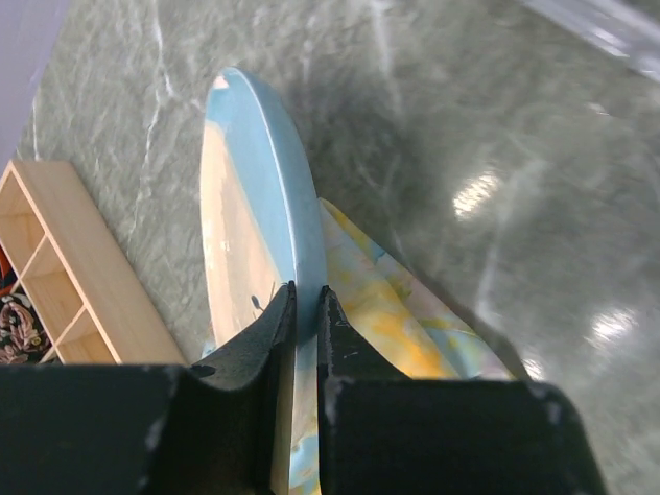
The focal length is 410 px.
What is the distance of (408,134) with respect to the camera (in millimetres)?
245

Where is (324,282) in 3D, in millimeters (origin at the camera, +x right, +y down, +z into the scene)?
(-2, 12, 143)

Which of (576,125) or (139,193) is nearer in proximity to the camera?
(576,125)

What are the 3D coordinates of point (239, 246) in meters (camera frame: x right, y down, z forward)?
(-0.051, 0.000, 0.228)

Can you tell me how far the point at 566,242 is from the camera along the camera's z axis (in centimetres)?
21.4

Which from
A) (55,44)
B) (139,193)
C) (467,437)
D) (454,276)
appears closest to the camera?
(467,437)

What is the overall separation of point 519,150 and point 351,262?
4.38 inches

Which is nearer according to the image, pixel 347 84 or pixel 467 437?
pixel 467 437

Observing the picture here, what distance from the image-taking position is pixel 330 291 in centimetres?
13.7

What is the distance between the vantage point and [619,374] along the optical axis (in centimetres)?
21.1

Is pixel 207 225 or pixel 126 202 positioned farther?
pixel 126 202

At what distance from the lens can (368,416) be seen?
0.032 meters

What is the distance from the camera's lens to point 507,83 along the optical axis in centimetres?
21.6

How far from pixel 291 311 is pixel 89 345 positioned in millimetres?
356

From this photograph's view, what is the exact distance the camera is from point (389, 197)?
0.842 ft

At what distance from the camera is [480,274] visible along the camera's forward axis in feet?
0.777

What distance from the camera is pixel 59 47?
392 millimetres

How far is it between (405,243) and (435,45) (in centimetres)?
11.5

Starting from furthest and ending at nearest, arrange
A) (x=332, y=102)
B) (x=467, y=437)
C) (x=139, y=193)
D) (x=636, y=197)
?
1. (x=139, y=193)
2. (x=332, y=102)
3. (x=636, y=197)
4. (x=467, y=437)

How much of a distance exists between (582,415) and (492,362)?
0.054 meters

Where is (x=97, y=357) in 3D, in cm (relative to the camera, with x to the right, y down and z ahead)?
(-22.4, 10.6, 38.9)

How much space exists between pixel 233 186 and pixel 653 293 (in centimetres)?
22.1

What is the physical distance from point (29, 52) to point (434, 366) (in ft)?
1.525
